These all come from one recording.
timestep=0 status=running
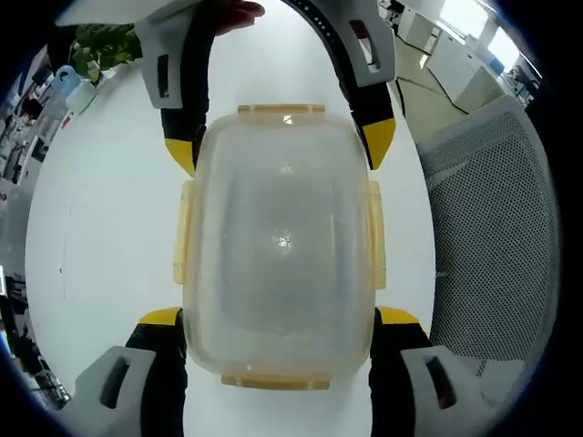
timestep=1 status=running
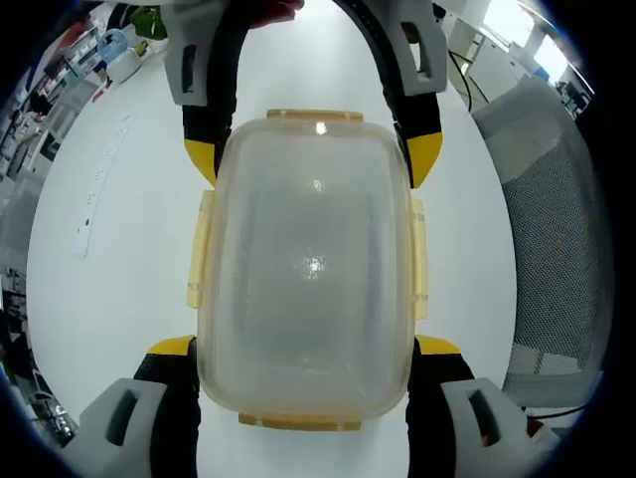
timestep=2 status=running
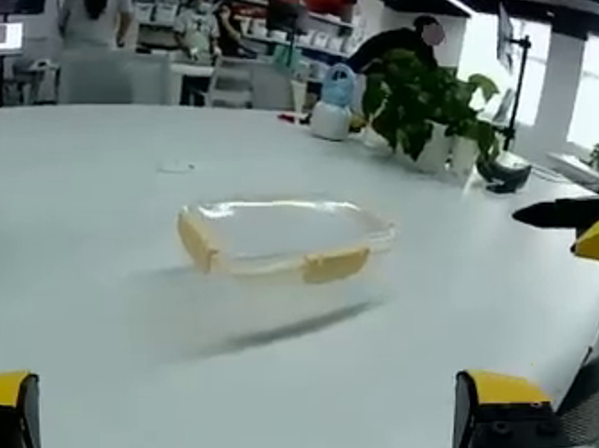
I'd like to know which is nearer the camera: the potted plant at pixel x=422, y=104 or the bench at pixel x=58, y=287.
bench
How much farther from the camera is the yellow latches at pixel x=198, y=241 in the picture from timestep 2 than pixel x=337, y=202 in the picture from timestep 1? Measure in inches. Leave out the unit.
4.8
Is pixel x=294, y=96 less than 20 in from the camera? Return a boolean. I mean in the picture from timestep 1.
true
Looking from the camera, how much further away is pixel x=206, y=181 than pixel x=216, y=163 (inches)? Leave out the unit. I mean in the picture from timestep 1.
2.5
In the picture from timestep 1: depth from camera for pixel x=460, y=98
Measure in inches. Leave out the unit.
9.0
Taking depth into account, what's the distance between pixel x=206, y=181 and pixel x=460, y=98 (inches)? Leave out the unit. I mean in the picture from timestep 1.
16.0
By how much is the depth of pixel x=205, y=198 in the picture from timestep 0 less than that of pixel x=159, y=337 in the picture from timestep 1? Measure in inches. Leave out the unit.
0.8
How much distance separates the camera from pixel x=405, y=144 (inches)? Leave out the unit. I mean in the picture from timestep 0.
7.7
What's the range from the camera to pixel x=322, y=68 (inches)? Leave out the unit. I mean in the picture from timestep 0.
9.1
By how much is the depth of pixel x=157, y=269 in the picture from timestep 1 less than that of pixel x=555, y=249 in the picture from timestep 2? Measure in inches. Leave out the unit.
16.9
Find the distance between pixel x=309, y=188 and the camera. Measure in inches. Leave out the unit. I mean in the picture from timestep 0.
5.3
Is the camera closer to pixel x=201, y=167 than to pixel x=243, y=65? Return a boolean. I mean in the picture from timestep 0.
true
